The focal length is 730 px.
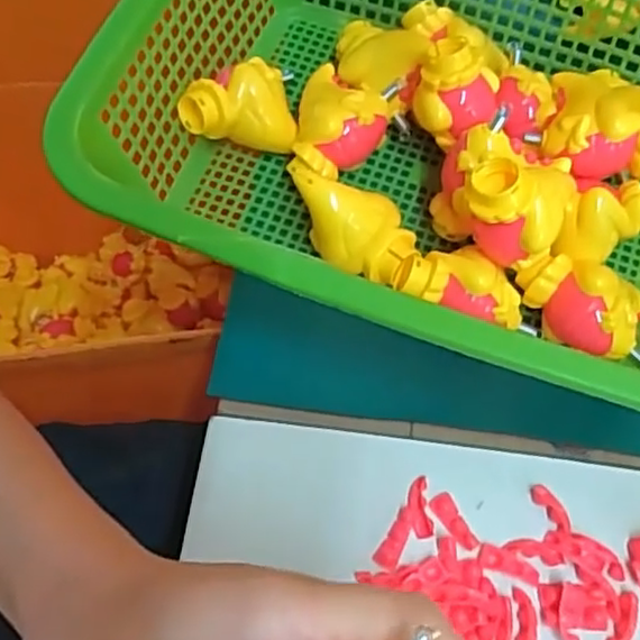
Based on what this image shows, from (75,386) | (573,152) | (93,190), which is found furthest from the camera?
(75,386)

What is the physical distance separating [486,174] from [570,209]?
2.84 inches

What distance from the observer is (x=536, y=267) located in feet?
1.221

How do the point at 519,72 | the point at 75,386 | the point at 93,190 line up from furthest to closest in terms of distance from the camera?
the point at 75,386
the point at 519,72
the point at 93,190

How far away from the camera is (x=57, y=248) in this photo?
3.391 ft

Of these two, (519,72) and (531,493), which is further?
(519,72)

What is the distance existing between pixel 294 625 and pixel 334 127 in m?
0.279

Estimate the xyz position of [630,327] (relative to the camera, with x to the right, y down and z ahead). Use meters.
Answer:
(0.157, 0.004, 0.358)

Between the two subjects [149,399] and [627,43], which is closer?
[627,43]

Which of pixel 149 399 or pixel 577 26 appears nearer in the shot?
pixel 577 26

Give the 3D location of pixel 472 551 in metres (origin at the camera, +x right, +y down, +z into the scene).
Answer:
(0.074, 0.111, 0.352)

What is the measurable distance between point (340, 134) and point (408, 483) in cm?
19.2

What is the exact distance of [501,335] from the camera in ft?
1.007

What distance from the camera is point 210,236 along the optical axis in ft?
1.064

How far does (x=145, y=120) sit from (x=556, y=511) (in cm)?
29.6

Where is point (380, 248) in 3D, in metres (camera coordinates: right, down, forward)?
(0.032, -0.038, 0.380)

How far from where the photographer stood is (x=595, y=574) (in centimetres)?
34.3

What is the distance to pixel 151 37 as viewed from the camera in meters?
0.388

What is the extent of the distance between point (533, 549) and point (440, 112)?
0.233 meters

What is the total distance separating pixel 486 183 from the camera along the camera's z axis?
34.4cm

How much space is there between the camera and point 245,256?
1.051 feet

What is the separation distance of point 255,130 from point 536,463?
9.57 inches

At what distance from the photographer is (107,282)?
0.938m
